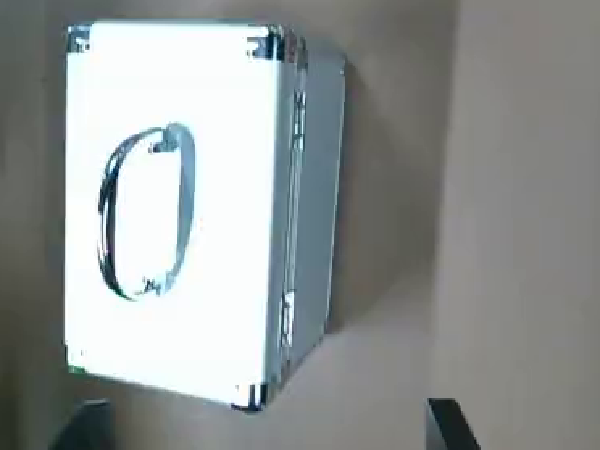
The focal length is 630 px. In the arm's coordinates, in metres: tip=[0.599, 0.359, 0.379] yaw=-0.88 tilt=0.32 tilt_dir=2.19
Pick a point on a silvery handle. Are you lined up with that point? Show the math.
Silvery handle: at (186, 216)
Going straight down, the gripper lands at: (444, 220)
Gap right in the image ~ -0.144 m
Gap up in the image ~ 0.018 m
Image right, in the arm's axes = (cos(yaw), sin(yaw)) = (cos(-0.88), sin(-0.88)) = (0.637, -0.771)
Image up, in the arm's axes = (-sin(yaw), cos(yaw)) = (0.771, 0.637)
Move = gap right * image right + gap up * image up = -0.144 * (0.637, -0.771) + 0.018 * (0.771, 0.637) = (-0.078, 0.122) m
Goal = tip + move = (0.599, 0.359) + (-0.078, 0.122) = (0.521, 0.481) m
Length of the move = sqrt((-0.078)**2 + 0.122**2) = 0.145 m
Lined up (within 0.02 m)? 0.145 >= 0.02, so no
